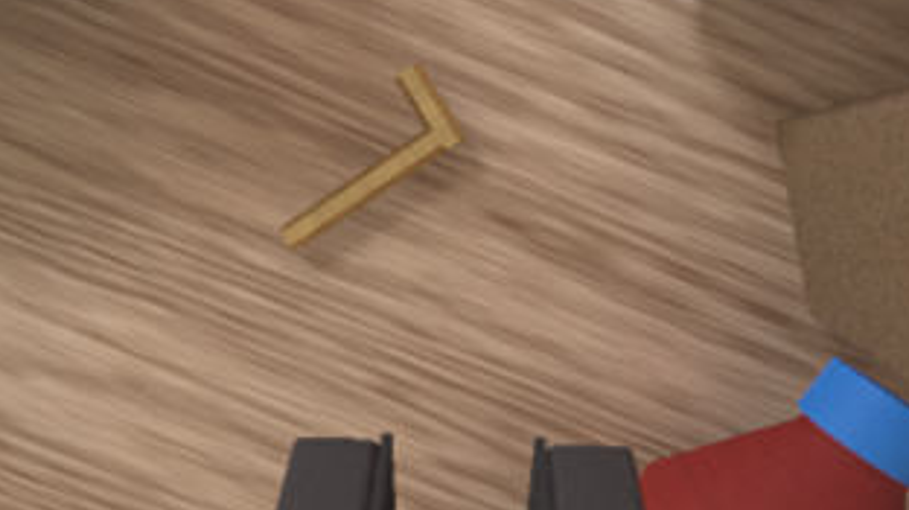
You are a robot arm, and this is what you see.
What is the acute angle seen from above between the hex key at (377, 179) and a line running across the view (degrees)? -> 33°.
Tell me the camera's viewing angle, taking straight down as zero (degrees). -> 11°.
